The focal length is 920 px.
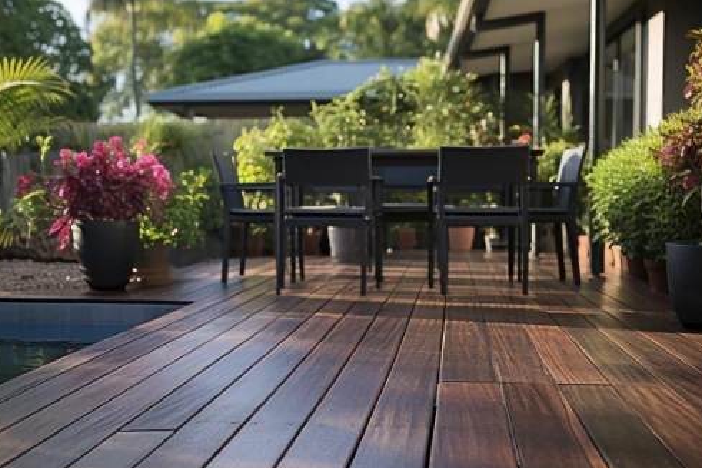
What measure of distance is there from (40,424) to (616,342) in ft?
7.23

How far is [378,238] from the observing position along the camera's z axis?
20.2 ft

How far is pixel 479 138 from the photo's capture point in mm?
10190

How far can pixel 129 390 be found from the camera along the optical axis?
2.72 m

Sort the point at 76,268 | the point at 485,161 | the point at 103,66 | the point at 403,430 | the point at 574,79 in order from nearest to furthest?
the point at 403,430
the point at 485,161
the point at 76,268
the point at 574,79
the point at 103,66

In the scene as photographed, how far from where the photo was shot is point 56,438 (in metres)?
2.17

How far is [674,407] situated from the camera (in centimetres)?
244

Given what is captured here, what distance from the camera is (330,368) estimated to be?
119 inches

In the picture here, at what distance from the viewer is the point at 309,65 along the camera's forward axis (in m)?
18.5

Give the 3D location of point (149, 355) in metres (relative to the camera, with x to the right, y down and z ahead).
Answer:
(-0.72, 0.44, 3.33)

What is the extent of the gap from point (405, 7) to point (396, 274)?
23073 millimetres

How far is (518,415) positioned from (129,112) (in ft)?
120

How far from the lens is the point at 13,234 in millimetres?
7447

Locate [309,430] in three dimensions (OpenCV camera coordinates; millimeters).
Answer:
(-99, 471, 2209)

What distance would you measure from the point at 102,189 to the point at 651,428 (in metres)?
4.19

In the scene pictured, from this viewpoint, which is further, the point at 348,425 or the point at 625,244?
the point at 625,244

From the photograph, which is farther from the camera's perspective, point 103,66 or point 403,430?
point 103,66

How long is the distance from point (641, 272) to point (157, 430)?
4.85 metres

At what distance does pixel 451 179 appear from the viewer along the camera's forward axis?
17.8ft

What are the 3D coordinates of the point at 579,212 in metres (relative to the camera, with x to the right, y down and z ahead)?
(2.04, -0.19, 8.15)

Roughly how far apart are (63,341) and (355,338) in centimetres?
191

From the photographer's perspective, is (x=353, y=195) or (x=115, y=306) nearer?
(x=115, y=306)

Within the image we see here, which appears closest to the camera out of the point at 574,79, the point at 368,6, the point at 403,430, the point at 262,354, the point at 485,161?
the point at 403,430
